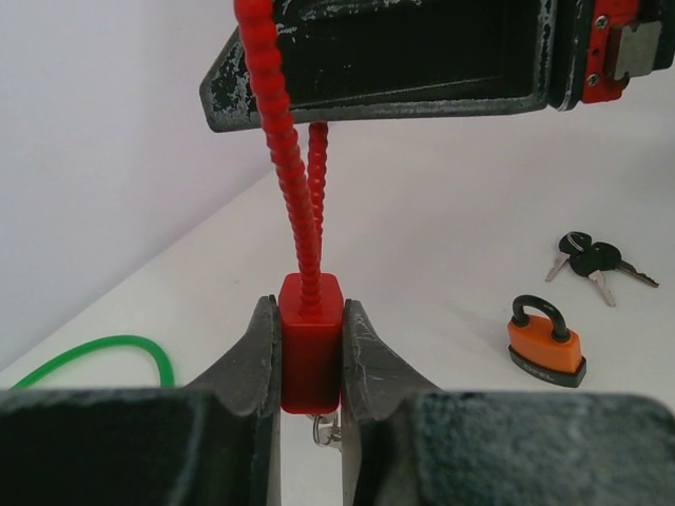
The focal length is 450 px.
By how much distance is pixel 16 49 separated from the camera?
0.477 m

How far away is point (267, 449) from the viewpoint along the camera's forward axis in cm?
5.9

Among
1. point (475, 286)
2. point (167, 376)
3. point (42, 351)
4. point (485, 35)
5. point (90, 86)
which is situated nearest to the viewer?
point (485, 35)

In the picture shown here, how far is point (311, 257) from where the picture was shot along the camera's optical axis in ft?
0.349

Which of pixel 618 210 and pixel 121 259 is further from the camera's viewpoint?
pixel 121 259

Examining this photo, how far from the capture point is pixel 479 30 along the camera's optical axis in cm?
9.9

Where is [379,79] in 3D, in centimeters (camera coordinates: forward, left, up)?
(10.8, -1.0, 4.1)

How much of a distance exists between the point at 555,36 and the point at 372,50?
0.038 m

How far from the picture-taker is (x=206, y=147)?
63.2 centimetres

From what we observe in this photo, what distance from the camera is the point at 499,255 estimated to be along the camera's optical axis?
15.78 inches

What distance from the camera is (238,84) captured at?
11.0 cm

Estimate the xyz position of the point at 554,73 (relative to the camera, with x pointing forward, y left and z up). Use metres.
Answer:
(0.094, -0.045, 0.037)

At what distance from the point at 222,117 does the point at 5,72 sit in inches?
20.38

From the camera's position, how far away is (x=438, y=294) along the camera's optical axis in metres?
0.394

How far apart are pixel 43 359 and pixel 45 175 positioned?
9.03 inches

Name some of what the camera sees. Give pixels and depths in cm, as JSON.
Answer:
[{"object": "keys", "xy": [592, 258], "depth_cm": 35.1}]

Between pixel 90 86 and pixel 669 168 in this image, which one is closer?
pixel 669 168

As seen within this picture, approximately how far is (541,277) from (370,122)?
39.9cm
